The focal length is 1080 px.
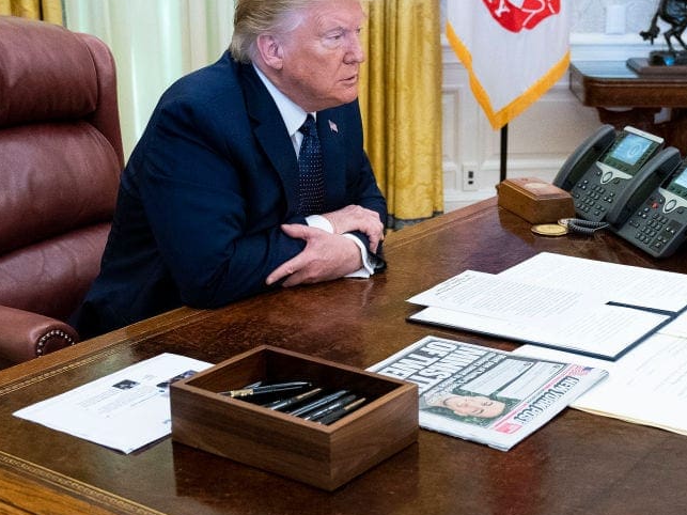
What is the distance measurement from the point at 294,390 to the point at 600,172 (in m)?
1.31

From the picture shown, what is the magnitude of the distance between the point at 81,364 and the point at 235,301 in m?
0.37

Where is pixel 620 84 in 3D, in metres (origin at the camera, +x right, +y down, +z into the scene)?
(1.10, -0.69, 4.35)

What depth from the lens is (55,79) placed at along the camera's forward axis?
246 centimetres

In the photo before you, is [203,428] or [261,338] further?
[261,338]

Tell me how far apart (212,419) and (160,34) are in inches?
136

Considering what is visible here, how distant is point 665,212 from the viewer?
215 cm

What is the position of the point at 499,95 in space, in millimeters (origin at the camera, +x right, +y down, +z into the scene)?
(651, -678, 4547)

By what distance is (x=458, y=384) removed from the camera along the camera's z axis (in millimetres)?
1438

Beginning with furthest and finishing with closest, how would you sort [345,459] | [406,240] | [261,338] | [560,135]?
1. [560,135]
2. [406,240]
3. [261,338]
4. [345,459]

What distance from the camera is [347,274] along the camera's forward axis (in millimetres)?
1991

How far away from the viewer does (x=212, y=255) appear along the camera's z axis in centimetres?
185

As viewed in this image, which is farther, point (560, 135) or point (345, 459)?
point (560, 135)

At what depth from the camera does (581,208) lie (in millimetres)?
2377

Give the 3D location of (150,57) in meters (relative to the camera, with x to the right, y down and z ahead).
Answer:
(-0.80, -0.83, 4.42)

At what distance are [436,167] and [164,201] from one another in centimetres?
309

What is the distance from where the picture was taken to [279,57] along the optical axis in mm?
2066

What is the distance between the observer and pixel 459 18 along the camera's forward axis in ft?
14.8

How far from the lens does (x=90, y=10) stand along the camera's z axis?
4218 millimetres

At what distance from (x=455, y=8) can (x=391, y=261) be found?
104 inches

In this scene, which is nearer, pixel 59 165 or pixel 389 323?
pixel 389 323

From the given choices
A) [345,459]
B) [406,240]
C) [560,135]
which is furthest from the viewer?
[560,135]

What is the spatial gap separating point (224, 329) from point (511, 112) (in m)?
3.07
